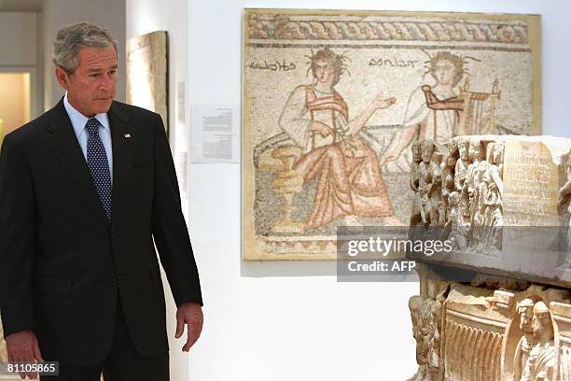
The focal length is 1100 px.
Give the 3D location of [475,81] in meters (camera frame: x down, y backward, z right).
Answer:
(-0.75, -7.55, 1.31)

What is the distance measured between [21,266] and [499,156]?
2359 millimetres

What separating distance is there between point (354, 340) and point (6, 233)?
3.93m

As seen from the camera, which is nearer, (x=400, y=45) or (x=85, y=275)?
(x=85, y=275)

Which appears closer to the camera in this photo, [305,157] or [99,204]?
[99,204]

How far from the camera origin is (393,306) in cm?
747

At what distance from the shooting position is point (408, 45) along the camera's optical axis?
7.45 m

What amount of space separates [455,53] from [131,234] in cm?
406

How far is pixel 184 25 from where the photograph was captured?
726 cm

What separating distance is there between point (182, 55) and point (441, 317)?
2672mm

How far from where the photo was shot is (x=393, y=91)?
7.45 metres

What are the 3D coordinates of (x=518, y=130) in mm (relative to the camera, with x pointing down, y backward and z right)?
(-416, -7582, 1610)

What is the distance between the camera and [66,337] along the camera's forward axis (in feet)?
13.0

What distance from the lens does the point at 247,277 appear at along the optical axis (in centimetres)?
728

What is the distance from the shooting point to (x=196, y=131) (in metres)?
7.15

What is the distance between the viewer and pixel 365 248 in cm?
745

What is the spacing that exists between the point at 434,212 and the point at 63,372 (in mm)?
2547

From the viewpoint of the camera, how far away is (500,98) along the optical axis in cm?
757

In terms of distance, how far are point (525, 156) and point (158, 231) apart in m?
1.78

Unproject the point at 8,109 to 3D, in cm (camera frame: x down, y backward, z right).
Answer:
(-122, -1662, -420)
